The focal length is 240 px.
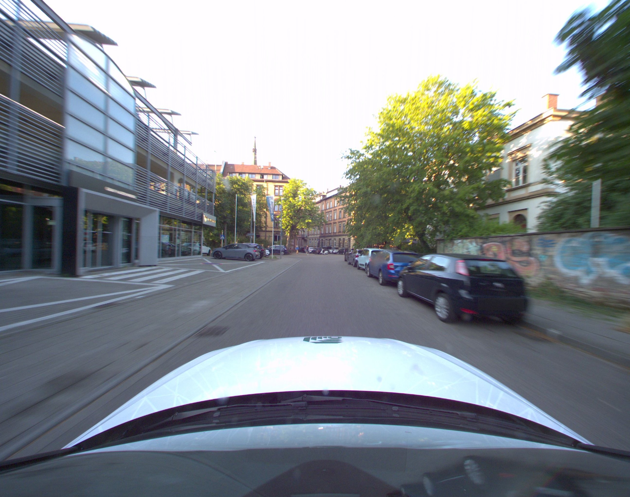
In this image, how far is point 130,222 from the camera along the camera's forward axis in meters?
11.9

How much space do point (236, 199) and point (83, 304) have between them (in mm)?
22650

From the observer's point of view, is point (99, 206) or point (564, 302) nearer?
point (564, 302)

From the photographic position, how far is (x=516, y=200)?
16.3 metres

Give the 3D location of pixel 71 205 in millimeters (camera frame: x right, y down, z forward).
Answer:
(-8634, -1416, 8219)

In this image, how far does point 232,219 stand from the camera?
28.6 m

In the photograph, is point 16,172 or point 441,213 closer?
point 16,172

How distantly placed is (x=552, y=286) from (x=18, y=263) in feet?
58.6

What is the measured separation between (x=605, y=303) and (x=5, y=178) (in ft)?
59.6

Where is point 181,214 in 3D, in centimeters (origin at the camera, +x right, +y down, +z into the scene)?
(-1031, -238, 1763)

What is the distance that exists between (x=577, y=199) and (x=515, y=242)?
2.76m

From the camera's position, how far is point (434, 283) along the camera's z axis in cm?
553

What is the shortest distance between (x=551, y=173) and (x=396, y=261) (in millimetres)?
4919

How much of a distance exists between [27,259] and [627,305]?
59.4 feet

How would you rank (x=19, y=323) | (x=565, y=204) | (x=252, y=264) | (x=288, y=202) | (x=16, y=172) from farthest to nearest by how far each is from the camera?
(x=288, y=202), (x=252, y=264), (x=565, y=204), (x=16, y=172), (x=19, y=323)

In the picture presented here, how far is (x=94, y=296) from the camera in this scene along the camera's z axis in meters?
6.33

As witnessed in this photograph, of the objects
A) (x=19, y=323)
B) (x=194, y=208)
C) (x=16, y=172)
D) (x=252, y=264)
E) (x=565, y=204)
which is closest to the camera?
(x=19, y=323)

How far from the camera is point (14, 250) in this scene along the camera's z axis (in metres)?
8.08

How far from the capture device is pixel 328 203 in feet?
221

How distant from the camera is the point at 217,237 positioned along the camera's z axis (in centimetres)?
4437

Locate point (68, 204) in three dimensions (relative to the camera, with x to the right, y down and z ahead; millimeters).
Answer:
(-8742, -1464, 8214)

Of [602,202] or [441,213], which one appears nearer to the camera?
[602,202]

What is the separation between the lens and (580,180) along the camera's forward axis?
5065 millimetres
